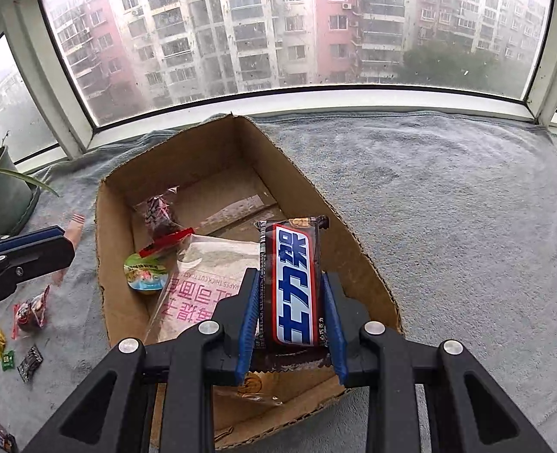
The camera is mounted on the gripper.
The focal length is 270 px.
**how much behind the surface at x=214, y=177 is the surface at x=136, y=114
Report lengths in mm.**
~80 millimeters.

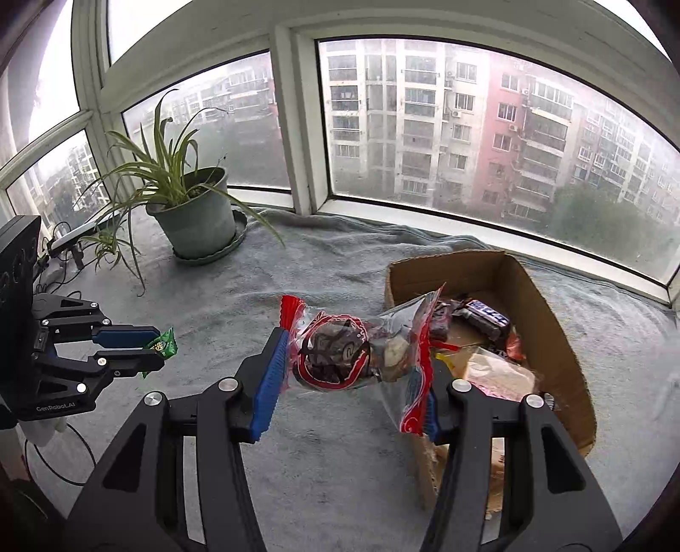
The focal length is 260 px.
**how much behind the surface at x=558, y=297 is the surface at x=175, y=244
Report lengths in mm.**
~74 millimeters.

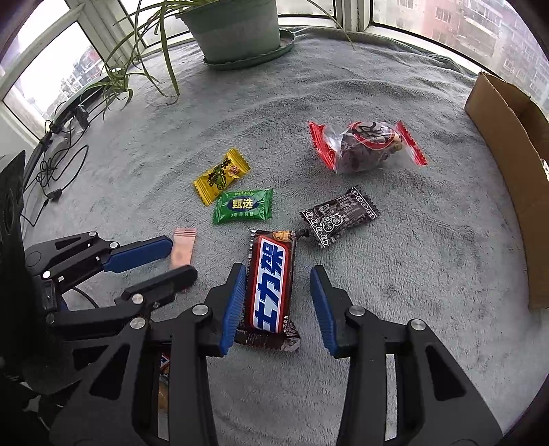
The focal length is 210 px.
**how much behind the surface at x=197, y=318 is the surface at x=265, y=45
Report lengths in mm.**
~154 millimeters.

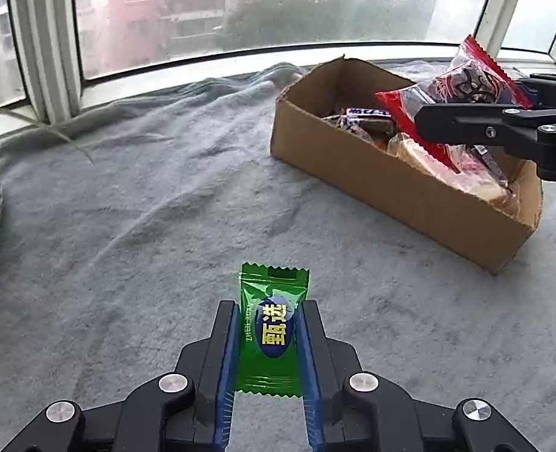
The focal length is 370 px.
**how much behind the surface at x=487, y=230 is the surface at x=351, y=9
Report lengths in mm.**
~235 millimeters.

